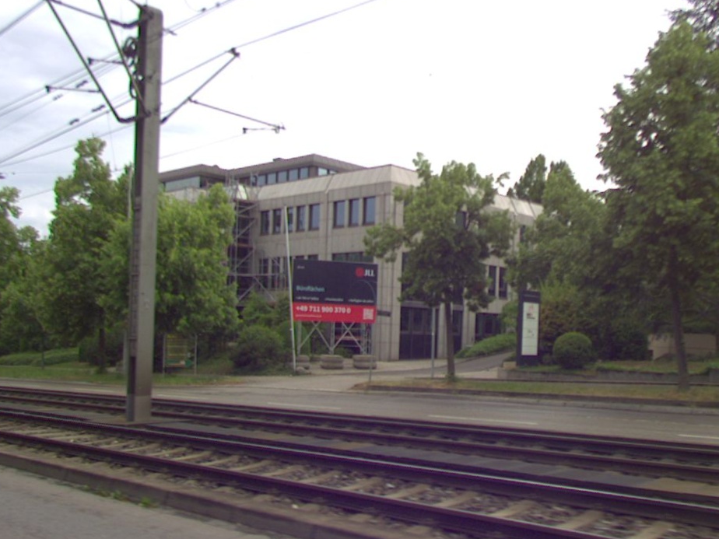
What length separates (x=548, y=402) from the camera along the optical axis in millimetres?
22789

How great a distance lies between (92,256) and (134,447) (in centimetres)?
3067

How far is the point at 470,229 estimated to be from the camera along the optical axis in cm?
2714

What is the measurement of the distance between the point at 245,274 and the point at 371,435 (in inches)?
1766

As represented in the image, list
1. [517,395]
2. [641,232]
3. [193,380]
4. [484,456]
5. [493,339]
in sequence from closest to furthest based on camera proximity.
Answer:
[484,456] < [641,232] < [517,395] < [193,380] < [493,339]

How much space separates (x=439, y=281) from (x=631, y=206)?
6497 mm

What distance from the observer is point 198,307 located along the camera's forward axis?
3596cm

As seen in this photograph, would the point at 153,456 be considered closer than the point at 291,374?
Yes

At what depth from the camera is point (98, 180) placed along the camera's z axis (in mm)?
42232

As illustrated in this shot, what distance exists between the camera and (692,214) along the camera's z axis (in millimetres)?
19020

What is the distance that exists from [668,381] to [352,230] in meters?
25.9

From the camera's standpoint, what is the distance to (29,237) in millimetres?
53885

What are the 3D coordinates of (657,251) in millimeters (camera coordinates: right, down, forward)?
(7688, -459, 19627)

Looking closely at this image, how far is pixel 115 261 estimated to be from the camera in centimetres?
3539

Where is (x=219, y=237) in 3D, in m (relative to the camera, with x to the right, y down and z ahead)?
(-6.88, -1.50, 39.26)

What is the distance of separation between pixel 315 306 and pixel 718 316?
19286 millimetres

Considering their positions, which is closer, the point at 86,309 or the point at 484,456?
the point at 484,456

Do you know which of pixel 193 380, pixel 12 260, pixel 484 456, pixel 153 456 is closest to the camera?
pixel 484 456

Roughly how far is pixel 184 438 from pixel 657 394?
1479 centimetres

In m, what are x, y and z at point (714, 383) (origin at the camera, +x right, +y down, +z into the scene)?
(11.52, 3.55, 24.25)

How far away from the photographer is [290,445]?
10.7 meters

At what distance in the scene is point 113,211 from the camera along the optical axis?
41.5 m

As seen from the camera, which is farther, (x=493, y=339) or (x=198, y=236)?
(x=493, y=339)
